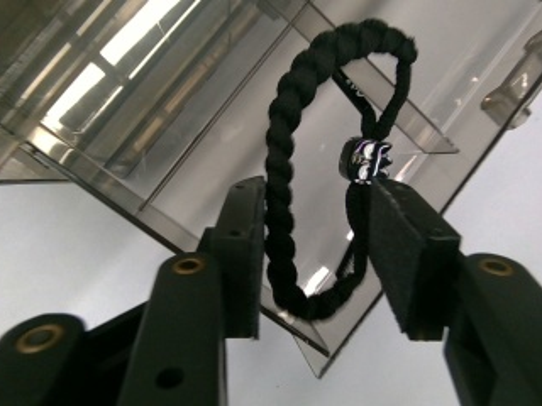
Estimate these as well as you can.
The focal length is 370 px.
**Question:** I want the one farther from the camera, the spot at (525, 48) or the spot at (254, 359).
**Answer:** the spot at (254, 359)

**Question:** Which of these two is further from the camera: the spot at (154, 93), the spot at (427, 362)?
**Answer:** the spot at (427, 362)

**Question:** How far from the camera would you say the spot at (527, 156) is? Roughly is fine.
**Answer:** ~20 centimetres

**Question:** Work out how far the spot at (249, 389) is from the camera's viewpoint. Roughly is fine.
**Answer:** ~19 centimetres

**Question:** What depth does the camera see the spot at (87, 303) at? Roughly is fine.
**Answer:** ~18 centimetres

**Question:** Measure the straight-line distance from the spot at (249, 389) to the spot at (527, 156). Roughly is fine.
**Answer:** ~20 centimetres

